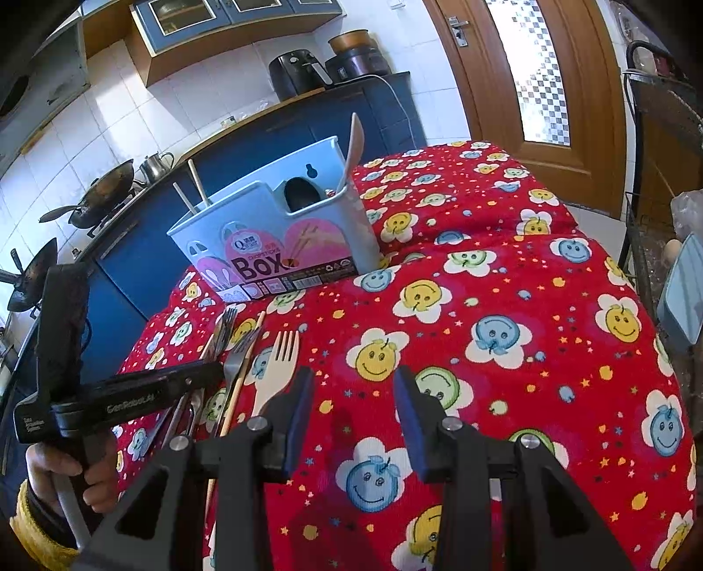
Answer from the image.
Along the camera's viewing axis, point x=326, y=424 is 14.1 centimeters out.
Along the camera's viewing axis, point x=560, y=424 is 8.9 centimeters out.
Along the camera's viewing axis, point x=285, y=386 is 17.1 centimeters out.
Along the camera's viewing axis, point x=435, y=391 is 13.0 centimeters out.
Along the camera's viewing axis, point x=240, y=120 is 90.7 centimeters out.
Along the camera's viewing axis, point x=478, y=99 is 94.3 centimeters out.
